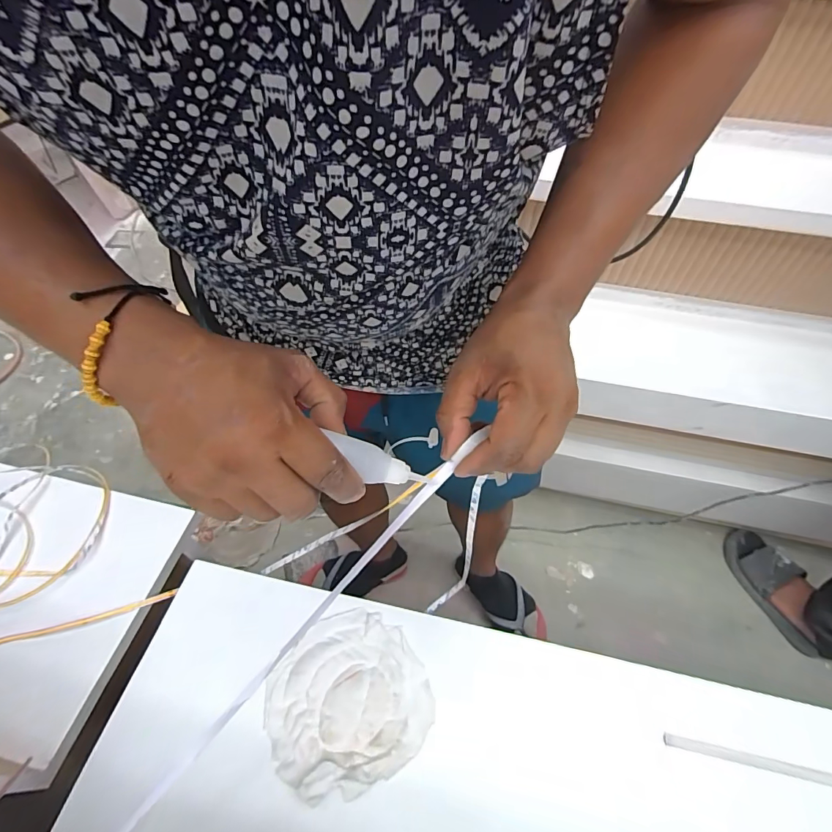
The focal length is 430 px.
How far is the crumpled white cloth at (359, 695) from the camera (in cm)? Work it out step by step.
Endpoints: (349, 610), (349, 801)
True size ≈ 23.1 cm
Size in pixels = 801 - 610 = 191 px
Depth = focal length * true size / size in pixels = 430 * 23.1 / 191 = 52.0 cm
